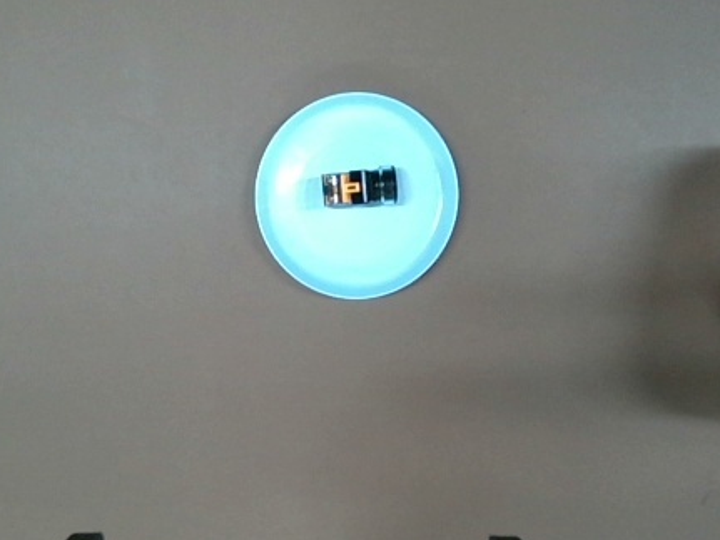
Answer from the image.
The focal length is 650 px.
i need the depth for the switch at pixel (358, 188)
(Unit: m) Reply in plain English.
Looks like 0.578 m.
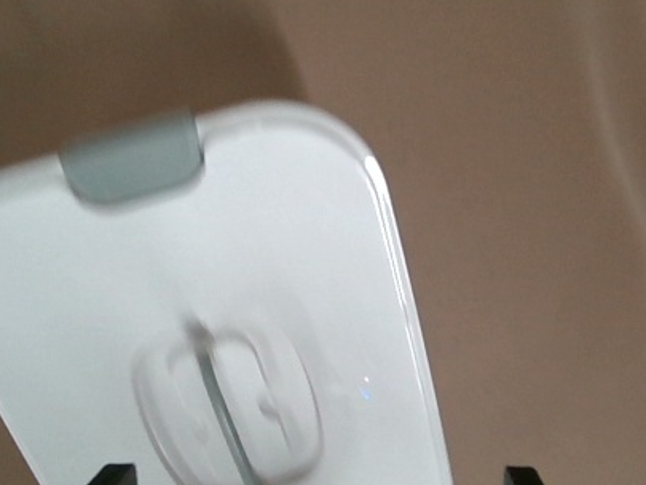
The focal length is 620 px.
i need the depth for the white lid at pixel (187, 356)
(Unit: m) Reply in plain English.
Looks like 0.346 m.
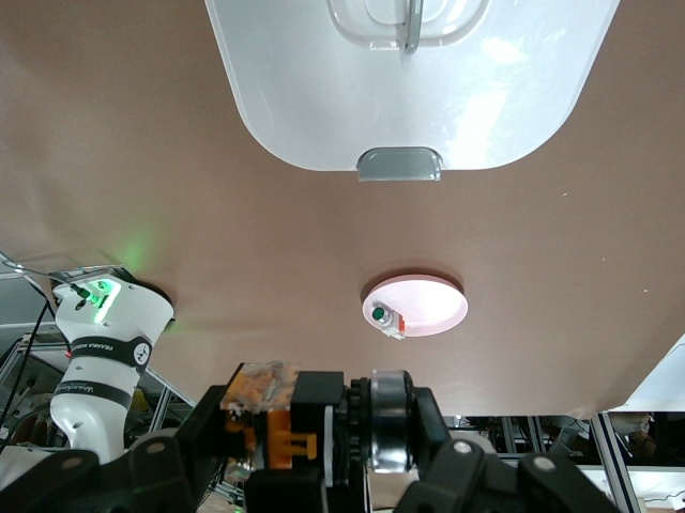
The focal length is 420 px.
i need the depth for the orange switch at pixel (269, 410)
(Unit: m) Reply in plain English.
Looks like 0.130 m.
